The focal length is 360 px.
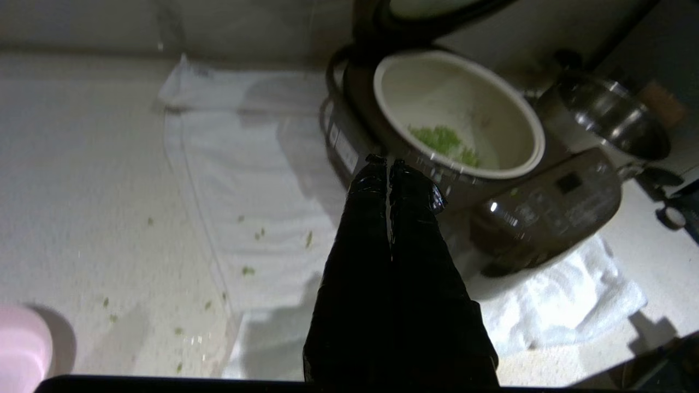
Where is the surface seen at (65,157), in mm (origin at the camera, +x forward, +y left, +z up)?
(454, 367, 50)

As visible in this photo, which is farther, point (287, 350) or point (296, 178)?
point (296, 178)

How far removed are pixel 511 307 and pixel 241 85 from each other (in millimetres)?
526

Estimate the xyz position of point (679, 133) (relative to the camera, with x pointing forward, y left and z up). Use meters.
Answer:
(0.674, -0.630, 0.120)

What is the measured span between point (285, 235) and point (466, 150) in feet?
1.002

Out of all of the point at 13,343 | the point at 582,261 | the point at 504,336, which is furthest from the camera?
the point at 582,261

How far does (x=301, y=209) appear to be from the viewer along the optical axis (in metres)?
0.501

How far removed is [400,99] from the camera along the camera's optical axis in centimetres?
53.2

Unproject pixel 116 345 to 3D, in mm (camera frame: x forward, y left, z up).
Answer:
(352, 235, -150)

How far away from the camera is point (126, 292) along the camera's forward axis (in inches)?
15.06

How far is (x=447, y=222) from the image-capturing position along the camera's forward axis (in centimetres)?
35.7

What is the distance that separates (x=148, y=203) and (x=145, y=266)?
87mm

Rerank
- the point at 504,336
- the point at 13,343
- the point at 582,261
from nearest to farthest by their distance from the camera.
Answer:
1. the point at 13,343
2. the point at 504,336
3. the point at 582,261

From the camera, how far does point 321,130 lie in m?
0.588

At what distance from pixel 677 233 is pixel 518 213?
23.90 inches

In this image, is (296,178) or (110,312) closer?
(110,312)

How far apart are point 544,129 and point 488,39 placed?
34.2 centimetres

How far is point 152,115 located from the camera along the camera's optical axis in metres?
0.528

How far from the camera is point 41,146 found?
45.3 cm

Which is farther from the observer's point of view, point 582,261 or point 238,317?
point 582,261

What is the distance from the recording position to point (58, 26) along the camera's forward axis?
487 millimetres

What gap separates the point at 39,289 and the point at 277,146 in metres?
0.330

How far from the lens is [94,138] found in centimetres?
48.1
